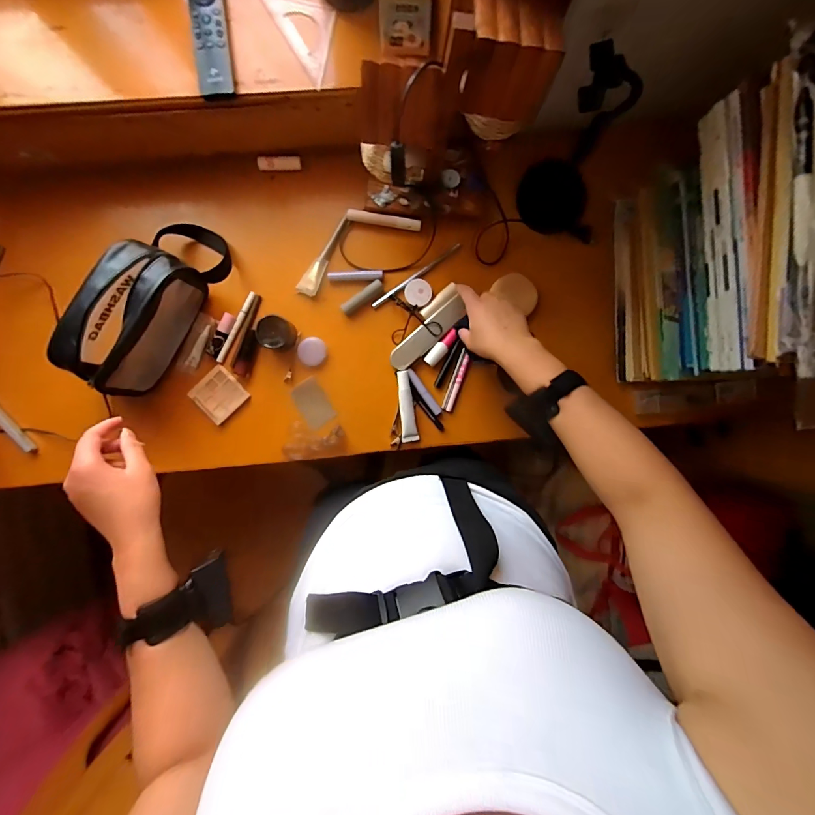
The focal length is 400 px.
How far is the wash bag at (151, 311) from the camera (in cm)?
57.0
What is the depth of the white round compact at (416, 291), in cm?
64.0
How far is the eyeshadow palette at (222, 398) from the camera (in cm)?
64.5
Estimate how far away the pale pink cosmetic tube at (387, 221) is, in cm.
63.3
